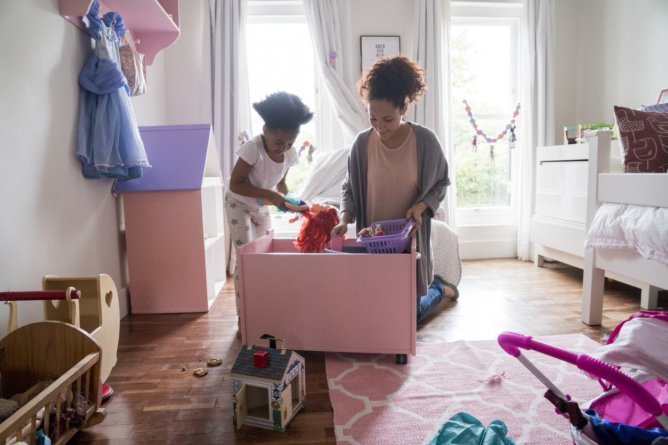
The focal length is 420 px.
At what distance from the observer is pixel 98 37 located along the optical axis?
1909mm

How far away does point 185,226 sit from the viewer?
7.51 ft

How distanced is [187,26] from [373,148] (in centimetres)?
240

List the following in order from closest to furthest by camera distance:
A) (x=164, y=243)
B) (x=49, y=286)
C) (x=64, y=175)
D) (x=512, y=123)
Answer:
(x=49, y=286)
(x=64, y=175)
(x=164, y=243)
(x=512, y=123)

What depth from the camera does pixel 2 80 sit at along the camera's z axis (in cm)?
141

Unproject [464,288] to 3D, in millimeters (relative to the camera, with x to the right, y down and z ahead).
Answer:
(843, 429, 2730)

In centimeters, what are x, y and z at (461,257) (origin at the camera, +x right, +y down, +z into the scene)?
(112, 30, 369)

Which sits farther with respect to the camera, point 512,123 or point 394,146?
point 512,123

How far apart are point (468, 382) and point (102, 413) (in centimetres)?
121

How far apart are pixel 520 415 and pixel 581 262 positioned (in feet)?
6.07

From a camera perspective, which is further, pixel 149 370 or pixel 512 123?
pixel 512 123

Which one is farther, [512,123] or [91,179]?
[512,123]

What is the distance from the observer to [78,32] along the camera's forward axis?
192 cm

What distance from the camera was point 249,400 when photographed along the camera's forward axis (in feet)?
4.48

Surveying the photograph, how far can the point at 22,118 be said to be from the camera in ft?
4.96

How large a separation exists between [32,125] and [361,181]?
1.26 metres

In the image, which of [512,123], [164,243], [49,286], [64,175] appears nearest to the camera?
[49,286]

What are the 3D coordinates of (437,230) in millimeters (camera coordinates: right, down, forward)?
(634, 51, 2596)

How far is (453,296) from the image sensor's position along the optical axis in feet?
8.13

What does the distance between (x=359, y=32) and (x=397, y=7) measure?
377mm

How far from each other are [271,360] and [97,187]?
4.54ft

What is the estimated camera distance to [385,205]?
5.75ft

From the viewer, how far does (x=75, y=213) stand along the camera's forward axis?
6.18ft
